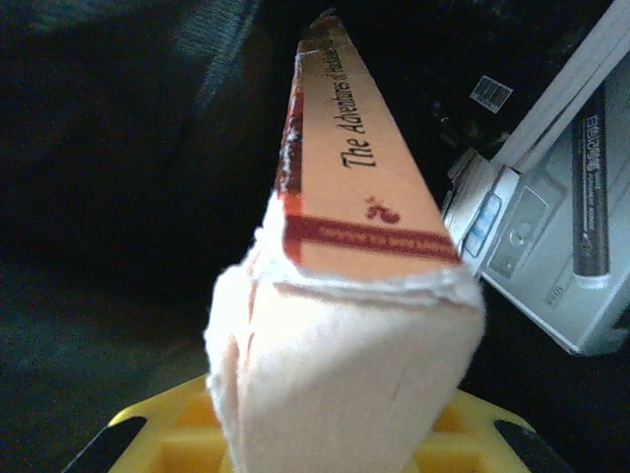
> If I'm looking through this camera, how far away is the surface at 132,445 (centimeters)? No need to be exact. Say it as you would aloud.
Six centimetres
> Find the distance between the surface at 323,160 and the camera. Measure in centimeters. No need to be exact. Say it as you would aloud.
Seven centimetres
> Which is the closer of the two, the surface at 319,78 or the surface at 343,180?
The surface at 343,180
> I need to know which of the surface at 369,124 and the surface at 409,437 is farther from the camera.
The surface at 369,124
